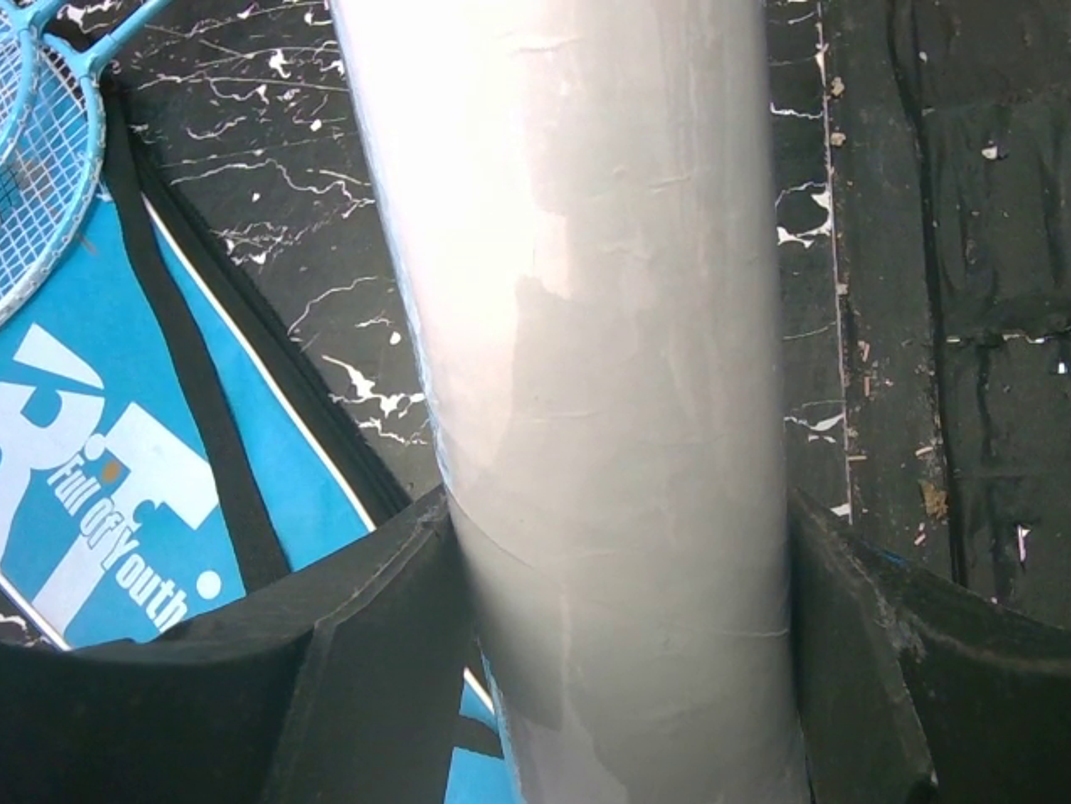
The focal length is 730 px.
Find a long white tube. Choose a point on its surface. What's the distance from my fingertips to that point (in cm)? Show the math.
Where the fingertips would meet: at (629, 497), depth ~ 14.9 cm
Long white tube: at (562, 116), depth ~ 8.2 cm
Ahead = object depth - fingertip depth = 8.2 - 14.9 = -6.7 cm
Right of the fingertips ~ -0.7 cm
Down from the fingertips ~ -5.1 cm
Total distance = sqrt(ahead**2 + right**2 + down**2) = sqrt((-6.7)**2 + (-0.7)**2 + (-5.1)**2) = 8.4 cm
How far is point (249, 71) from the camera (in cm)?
40.1
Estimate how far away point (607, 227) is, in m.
0.086
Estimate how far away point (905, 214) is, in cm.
29.0
